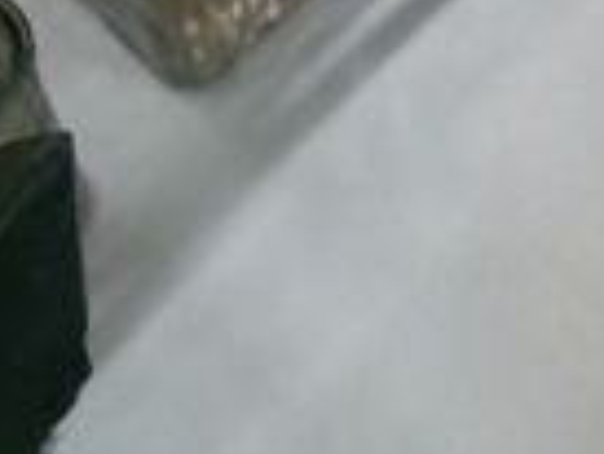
Question: Depth of the spot at pixel <94, 310> from the viewer in millimetres? Just the number.
Answer: 207

Question: Estimate how far from the lens the spot at pixel <601, 46> is. Report lengths in millimetres. Just the number.
Answer: 228

Question: Tell me how far into the scene the spot at pixel <324, 15> sits, measured from the camera. Report lengths in millimetres. Just the number.
Answer: 227

Question: What is the Euclidean distance between the spot at pixel <324, 15> and the spot at pixel <566, 363> in millimetres? Just the number.
Answer: 97

Question: How far away does the spot at pixel <178, 138> sit from the point where this was shot in millimetres? Just the number.
Answer: 217

Question: Find the depth of the spot at pixel <372, 240>. Report lengths in millimetres. Just the number.
Answer: 213

Question: distance camera the spot at pixel <566, 363>
Report lengths in millimetres. Just the number.
Answer: 208

